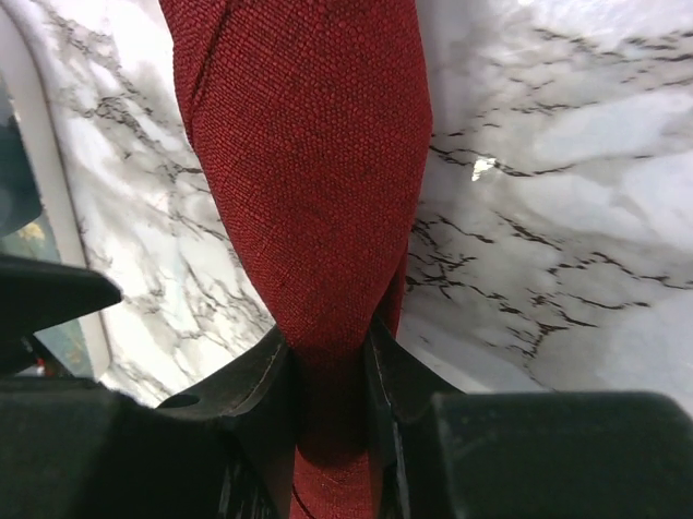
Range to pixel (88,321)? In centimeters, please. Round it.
32cm.
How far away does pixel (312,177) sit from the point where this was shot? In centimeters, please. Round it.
9cm.
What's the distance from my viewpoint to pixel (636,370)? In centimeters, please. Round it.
11cm.
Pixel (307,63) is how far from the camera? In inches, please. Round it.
3in.
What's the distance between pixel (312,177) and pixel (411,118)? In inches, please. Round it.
1in.
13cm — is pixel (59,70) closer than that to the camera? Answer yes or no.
No.
